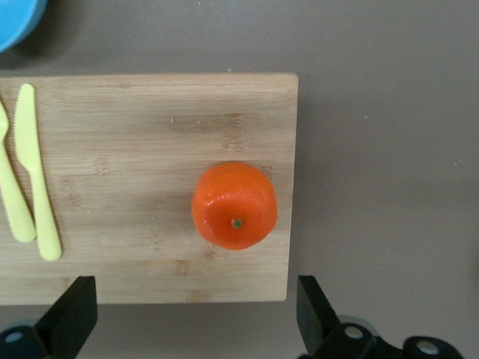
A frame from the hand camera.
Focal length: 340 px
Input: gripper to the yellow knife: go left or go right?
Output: left
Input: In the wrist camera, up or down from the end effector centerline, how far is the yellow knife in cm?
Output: up 5.5 centimeters
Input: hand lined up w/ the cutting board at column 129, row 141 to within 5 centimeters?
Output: no
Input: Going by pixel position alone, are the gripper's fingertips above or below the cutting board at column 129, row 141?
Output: below
